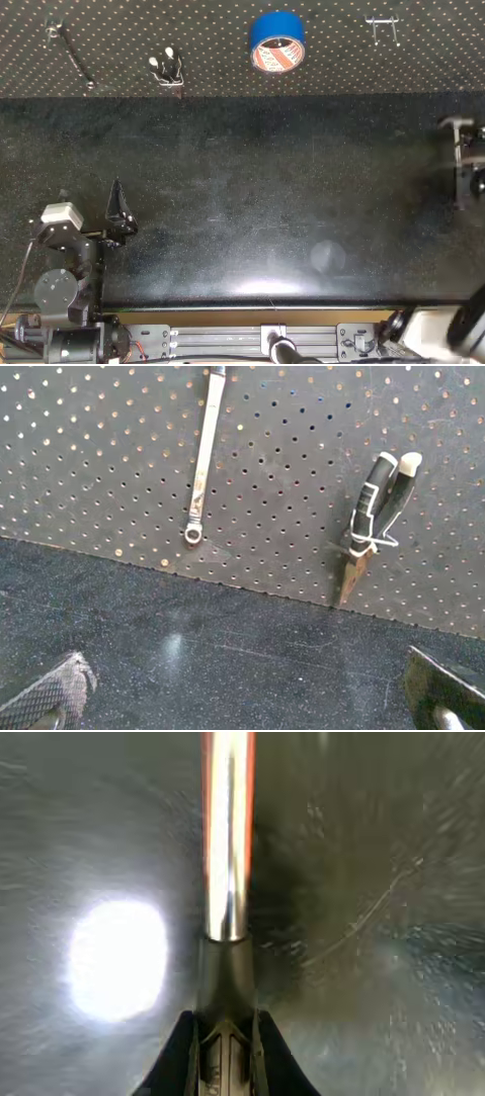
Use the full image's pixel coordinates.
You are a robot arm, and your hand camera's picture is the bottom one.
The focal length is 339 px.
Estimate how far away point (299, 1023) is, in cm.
11.6
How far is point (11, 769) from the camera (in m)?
0.10
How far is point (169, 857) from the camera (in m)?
0.11
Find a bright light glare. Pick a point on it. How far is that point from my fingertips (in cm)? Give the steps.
Where the fingertips would meet: at (224, 1017), depth: about 9.9 cm
Bright light glare: at (117, 957), depth: about 11.3 cm
Forward = object depth - fingertip depth = 11.3 - 9.9 = 1.4 cm
Right of the fingertips: about -3.6 cm
Down from the fingertips: about -1.6 cm
Total distance = sqrt(forward^2 + right^2 + down^2) = sqrt(1.4^2 + (-3.6)^2 + (-1.6)^2) = 4.2 cm
